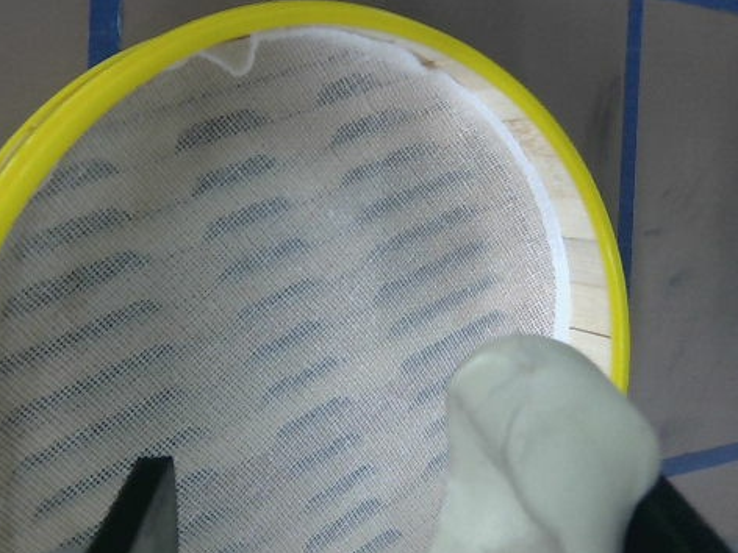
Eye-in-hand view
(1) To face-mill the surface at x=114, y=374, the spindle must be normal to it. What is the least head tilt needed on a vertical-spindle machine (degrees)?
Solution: Around 2 deg.
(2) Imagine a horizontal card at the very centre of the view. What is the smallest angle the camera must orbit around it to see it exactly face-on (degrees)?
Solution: Around 32 deg.
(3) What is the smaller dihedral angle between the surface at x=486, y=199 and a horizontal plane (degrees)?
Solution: Around 26 deg.
